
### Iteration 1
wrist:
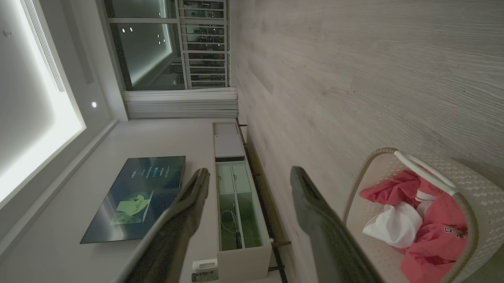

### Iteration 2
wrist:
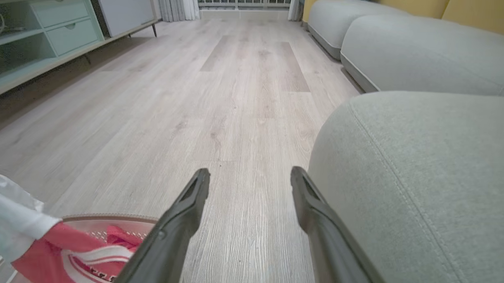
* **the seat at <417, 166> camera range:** 0.24 m.
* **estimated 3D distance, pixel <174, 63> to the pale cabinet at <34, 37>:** 0.85 m.
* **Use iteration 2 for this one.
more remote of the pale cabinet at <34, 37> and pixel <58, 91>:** Pixel <58, 91>.
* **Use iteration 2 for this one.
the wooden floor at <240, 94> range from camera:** 1.21 m.
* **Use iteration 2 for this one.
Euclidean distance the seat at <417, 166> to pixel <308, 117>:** 0.79 m.
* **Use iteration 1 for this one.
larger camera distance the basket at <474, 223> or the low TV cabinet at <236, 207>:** The low TV cabinet.
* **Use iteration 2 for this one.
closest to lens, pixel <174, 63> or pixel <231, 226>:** Pixel <231, 226>.
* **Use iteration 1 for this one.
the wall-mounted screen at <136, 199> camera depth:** 1.94 m.
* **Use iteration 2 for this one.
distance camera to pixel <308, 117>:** 1.01 m.
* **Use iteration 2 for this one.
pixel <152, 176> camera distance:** 0.70 m.
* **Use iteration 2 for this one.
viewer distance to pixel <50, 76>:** 1.48 m.
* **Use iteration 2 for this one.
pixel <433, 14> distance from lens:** 1.43 m.
